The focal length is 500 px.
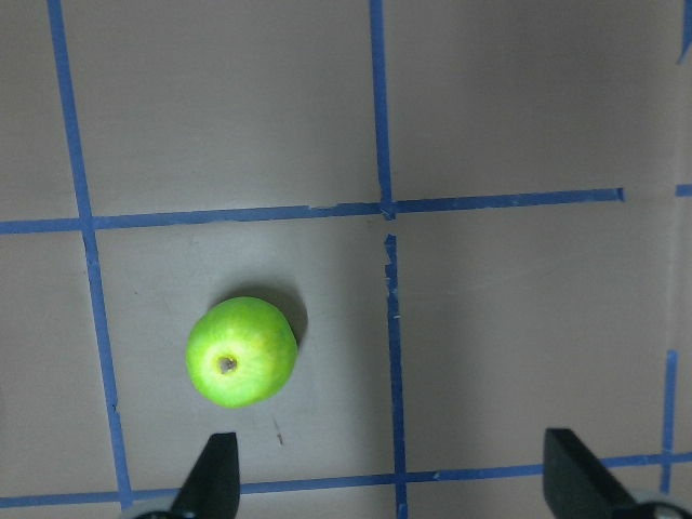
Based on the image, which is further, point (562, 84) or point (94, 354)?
point (94, 354)

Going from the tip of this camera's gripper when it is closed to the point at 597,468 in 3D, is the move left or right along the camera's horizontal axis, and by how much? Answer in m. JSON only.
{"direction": "right", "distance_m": 0.047}

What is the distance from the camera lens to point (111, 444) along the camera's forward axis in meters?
0.430

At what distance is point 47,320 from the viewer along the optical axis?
0.409 metres

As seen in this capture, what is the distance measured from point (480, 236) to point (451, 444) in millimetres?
185

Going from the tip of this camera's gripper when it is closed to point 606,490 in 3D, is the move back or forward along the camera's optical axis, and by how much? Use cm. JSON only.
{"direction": "back", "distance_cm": 4.9}

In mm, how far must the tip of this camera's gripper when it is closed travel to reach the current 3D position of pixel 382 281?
256

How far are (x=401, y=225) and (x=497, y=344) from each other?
0.132 m

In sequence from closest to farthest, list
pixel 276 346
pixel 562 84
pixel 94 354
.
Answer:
pixel 276 346 < pixel 562 84 < pixel 94 354

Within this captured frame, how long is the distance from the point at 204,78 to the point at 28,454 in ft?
1.150

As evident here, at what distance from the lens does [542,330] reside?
1.393ft

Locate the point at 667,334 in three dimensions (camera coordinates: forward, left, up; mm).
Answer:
(429, -273, -63)

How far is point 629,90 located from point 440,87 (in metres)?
0.149

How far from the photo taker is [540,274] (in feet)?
1.364

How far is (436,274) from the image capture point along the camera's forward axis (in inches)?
16.26

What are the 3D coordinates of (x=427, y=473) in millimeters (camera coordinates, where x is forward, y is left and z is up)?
(444, -70, -188)

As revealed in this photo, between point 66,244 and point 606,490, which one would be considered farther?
point 66,244

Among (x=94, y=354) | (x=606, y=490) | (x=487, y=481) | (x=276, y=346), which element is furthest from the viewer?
(x=487, y=481)

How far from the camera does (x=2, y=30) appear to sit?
1.213ft

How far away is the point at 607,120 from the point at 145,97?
1.178 feet

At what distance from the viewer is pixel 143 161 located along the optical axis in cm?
39.0

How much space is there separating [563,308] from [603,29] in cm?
22.2

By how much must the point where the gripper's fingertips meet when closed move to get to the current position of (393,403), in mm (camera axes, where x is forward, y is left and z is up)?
(272, -26, -65)

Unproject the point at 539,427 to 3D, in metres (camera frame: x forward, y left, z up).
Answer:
(0.440, -0.167, -0.146)

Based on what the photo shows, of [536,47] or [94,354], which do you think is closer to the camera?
[536,47]

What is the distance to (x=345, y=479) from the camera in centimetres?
44.3

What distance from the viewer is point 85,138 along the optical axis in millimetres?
385
